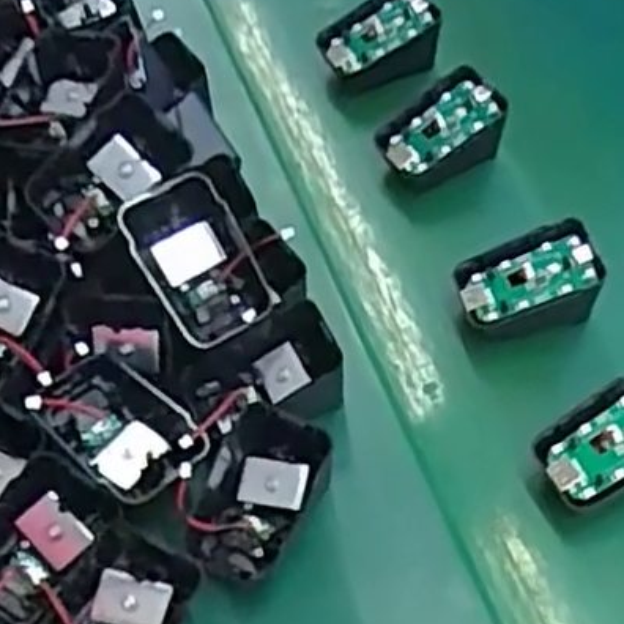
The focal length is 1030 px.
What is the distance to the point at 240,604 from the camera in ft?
1.35

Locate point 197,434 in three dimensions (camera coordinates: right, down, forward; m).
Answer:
(-0.046, 0.051, 0.431)

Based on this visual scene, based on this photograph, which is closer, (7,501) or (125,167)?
(7,501)

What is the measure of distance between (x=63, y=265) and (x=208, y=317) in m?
0.07

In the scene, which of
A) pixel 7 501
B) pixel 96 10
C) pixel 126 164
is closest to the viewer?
pixel 7 501

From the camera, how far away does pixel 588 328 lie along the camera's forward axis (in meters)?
0.51

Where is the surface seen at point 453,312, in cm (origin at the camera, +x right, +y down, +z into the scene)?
(7.1, 0.1, 51.4)

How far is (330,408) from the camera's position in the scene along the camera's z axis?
1.547ft

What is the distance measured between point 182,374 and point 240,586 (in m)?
0.10

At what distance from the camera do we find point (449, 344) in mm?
504

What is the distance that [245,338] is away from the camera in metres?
0.47

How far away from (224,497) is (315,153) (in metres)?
0.23

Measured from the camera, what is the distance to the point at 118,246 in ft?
1.56

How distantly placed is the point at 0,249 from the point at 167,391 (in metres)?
0.10

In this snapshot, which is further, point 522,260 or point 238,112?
point 238,112

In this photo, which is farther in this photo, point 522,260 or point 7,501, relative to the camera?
point 522,260

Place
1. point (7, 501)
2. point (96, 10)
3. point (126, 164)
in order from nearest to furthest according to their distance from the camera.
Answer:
point (7, 501)
point (126, 164)
point (96, 10)

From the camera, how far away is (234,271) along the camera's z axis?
1.525 feet

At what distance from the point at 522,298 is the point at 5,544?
0.833 ft

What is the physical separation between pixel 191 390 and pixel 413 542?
0.12 metres

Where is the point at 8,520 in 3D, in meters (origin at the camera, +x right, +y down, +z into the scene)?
(-0.122, 0.085, 0.430)

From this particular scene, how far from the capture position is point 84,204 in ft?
1.58

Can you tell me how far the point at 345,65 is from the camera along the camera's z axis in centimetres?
60.5
